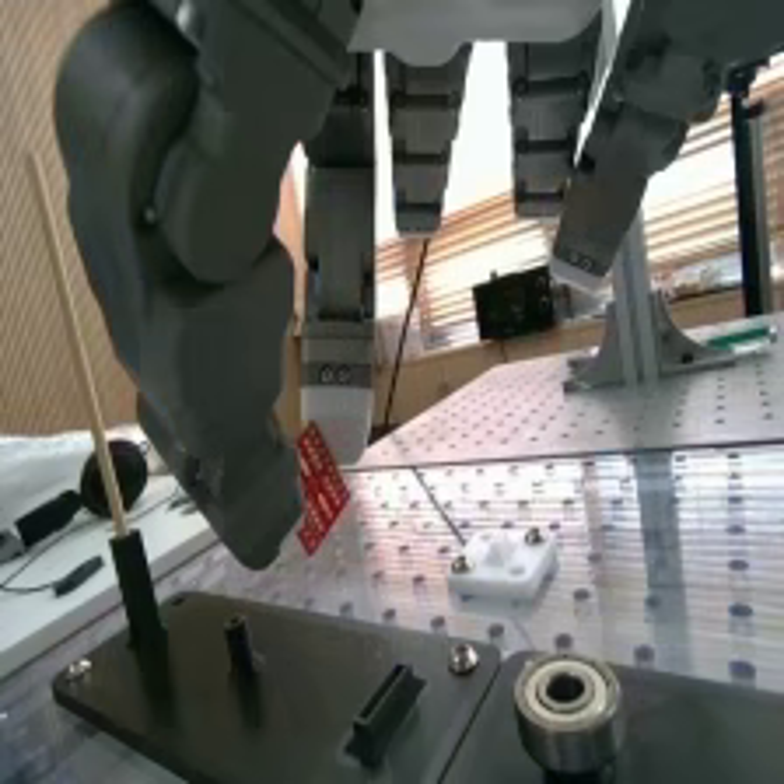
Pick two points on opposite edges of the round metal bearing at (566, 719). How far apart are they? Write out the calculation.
Physical size ≈ 2.2 cm
Opposite edges: (519, 719), (621, 719)
Size in the image = 621 - 519 = 102 px
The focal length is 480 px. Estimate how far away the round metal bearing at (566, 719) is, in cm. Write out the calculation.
Distance = focal length · physical size / size in the image = 480 · 2.2 / 102 = 10.4 cm
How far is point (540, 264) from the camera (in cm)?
264.1
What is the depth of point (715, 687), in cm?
12.4
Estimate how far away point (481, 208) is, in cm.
284.8
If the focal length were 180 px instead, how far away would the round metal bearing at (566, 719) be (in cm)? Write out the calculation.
Distance = focal length · physical size / size in the image = 180 · 2.2 / 102 = 3.9 cm
